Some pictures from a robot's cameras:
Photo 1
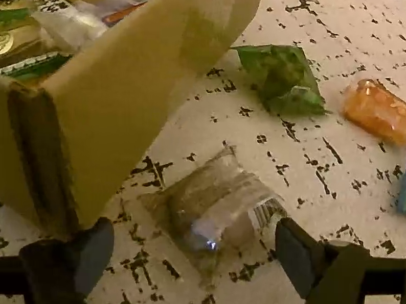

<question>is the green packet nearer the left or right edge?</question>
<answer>Right</answer>
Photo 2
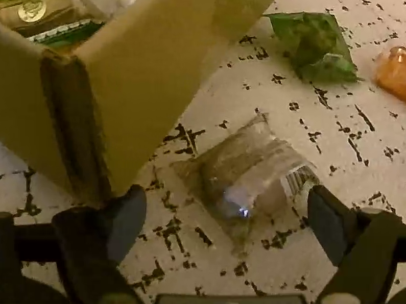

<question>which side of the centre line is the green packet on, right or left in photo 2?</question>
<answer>Right</answer>
